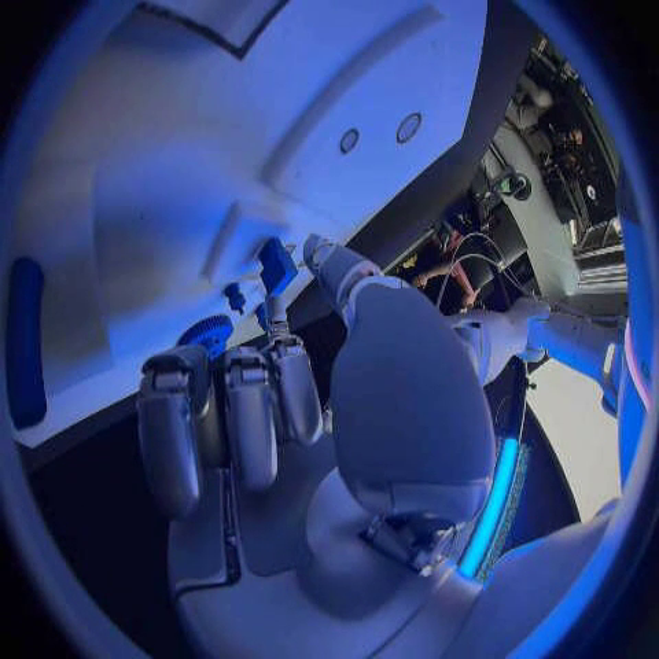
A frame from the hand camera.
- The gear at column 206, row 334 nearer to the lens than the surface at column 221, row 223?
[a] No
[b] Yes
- a
